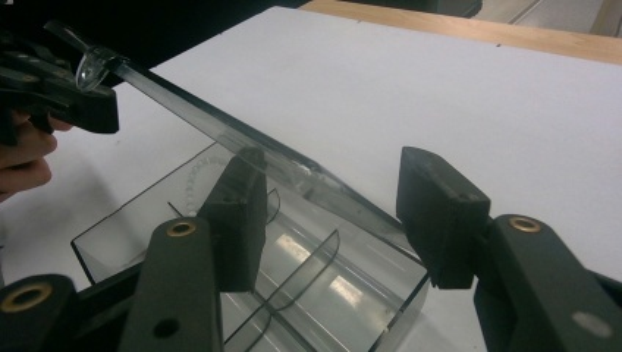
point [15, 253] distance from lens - 26.4 centimetres.
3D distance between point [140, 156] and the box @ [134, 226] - 13.0 centimetres.
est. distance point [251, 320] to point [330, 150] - 15.4 centimetres.
